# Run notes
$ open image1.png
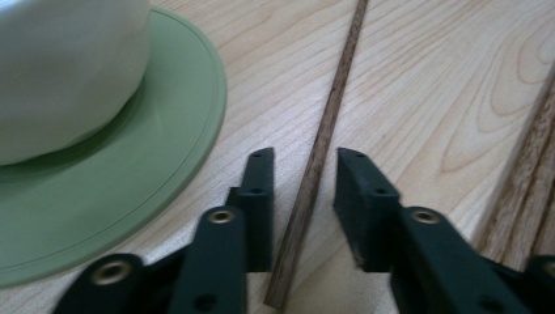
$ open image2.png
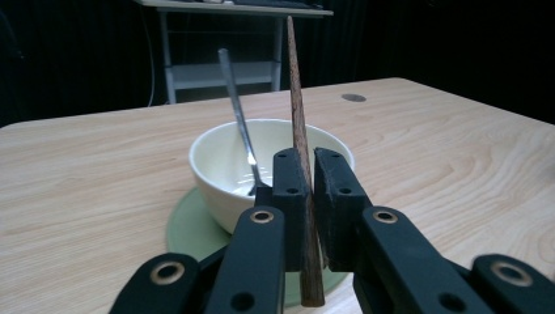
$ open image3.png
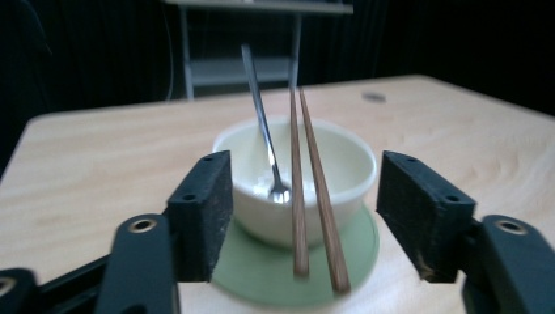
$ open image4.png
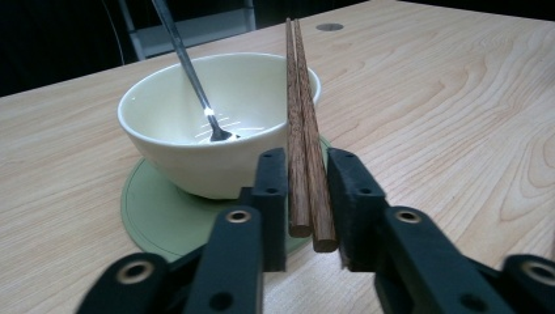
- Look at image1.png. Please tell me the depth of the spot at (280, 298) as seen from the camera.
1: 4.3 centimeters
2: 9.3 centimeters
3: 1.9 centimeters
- 2
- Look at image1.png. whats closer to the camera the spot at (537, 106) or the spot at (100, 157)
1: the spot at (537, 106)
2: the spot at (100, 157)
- 2
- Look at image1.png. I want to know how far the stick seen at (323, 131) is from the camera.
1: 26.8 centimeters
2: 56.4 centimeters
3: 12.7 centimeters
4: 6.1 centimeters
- 3
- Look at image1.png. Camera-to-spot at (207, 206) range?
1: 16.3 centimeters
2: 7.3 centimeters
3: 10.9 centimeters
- 3
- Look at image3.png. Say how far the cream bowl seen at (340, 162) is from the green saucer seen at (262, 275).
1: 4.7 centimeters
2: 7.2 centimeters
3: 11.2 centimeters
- 3
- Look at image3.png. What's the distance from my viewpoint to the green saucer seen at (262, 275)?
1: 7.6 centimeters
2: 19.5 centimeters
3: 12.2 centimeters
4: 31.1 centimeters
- 2
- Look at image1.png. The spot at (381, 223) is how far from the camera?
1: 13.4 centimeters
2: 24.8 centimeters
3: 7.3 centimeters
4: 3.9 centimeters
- 3
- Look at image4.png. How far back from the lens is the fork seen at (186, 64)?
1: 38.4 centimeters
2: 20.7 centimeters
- 2
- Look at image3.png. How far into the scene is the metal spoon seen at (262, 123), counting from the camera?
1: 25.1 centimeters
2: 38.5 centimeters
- 1
